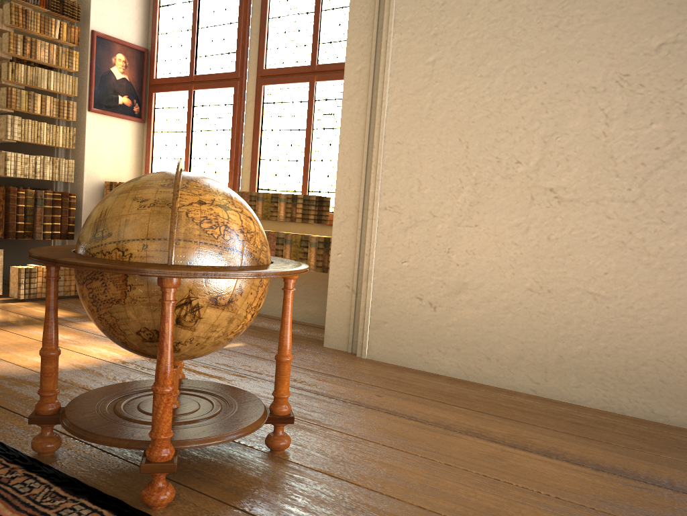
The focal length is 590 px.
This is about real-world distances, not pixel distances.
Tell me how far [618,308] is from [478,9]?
253 cm

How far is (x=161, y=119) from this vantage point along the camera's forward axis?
26.5 feet

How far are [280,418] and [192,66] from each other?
5.94 m

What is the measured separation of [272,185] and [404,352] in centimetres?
295

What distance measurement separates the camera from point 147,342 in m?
2.58

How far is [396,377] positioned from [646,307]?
189cm

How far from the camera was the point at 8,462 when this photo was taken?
2663 millimetres

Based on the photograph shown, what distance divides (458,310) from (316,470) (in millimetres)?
2322

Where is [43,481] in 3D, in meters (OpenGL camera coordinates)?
(-1.27, -0.89, -2.51)

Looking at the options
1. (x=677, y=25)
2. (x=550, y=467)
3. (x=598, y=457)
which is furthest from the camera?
(x=677, y=25)

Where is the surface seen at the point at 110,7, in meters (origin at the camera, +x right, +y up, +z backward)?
(-2.99, 3.36, -7.63)

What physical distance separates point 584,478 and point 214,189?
2.34 meters

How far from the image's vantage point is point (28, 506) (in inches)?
90.1

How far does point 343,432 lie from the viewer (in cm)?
343

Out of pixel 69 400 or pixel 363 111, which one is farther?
pixel 363 111

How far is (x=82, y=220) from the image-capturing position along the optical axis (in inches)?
300

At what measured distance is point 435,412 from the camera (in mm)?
3941

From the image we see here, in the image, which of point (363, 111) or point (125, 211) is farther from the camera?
point (363, 111)

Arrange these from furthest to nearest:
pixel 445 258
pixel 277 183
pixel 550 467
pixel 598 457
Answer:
1. pixel 277 183
2. pixel 445 258
3. pixel 598 457
4. pixel 550 467

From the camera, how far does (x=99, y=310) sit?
2.55 metres

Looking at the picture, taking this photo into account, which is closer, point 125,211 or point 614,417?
point 125,211

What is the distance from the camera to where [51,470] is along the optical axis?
2.61 metres

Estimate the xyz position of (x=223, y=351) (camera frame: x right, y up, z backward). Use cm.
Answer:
(-104, -71, -516)
